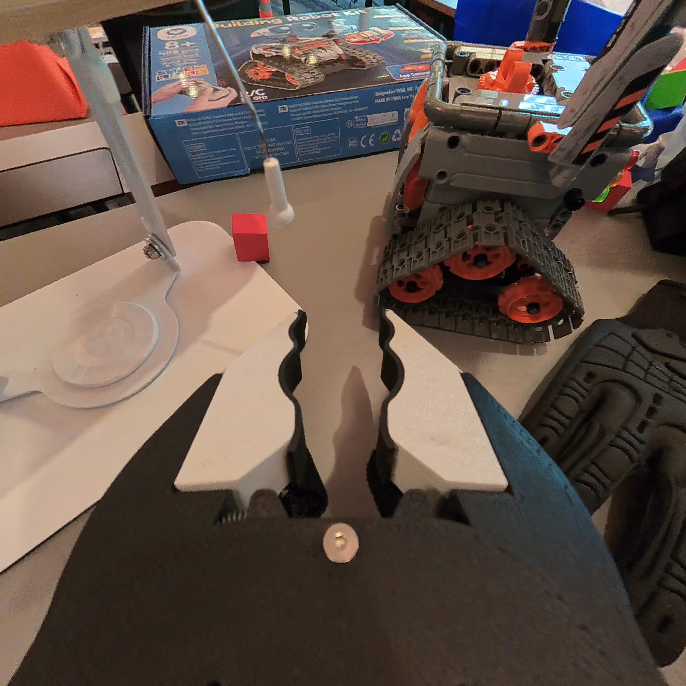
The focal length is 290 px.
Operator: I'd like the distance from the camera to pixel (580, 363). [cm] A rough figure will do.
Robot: 17 cm
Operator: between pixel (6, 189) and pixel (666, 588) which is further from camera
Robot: Pixel (6, 189)
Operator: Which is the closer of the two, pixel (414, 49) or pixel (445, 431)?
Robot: Pixel (445, 431)
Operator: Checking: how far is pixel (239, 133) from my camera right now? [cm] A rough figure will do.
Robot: 26 cm
